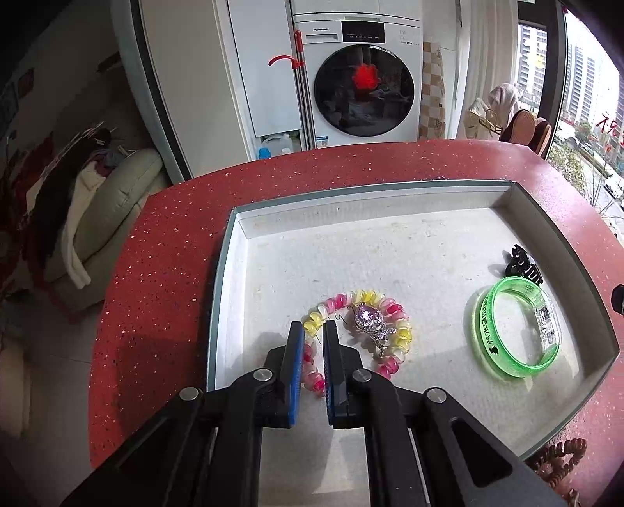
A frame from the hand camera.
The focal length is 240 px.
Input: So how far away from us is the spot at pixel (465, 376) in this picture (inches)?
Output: 4.5 in
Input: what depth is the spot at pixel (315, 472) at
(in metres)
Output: 0.094 m
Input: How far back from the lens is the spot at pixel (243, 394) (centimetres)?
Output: 6.8 cm
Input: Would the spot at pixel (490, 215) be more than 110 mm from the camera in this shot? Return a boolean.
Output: True
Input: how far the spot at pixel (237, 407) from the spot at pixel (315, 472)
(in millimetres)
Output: 77 mm
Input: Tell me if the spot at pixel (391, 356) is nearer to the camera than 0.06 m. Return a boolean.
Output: False
